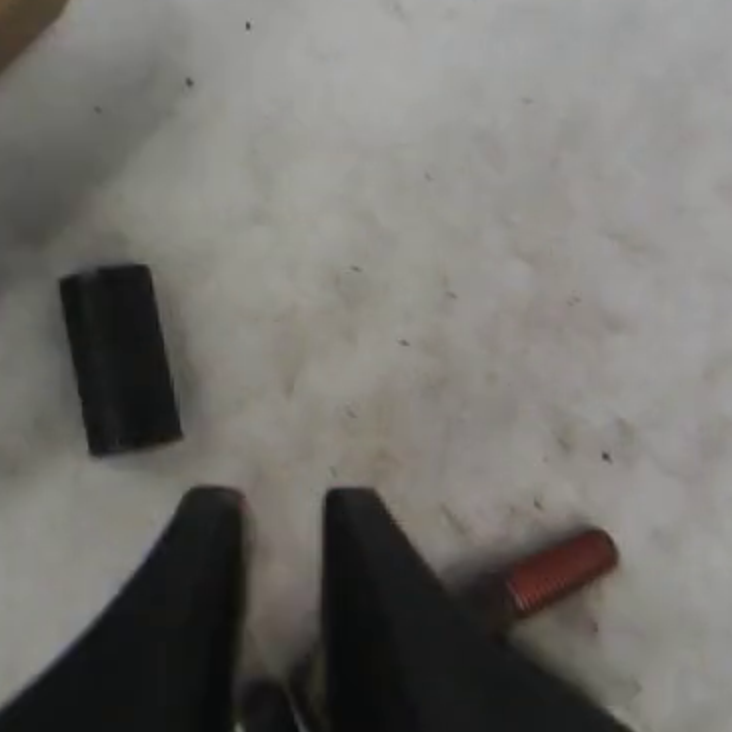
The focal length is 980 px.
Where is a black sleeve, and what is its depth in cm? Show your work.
Location: (119, 355)
Edges: (101, 266), (138, 450)
Size in pixels = √((138 − 101)² + (450 − 266)²) = 188 px
True size ≈ 3.8 cm
Depth = focal length × true size / size in pixels = 980 × 3.8 / 188 = 19.8 cm
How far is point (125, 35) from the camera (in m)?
0.229
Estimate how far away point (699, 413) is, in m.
0.247
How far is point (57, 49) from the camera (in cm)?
22.5
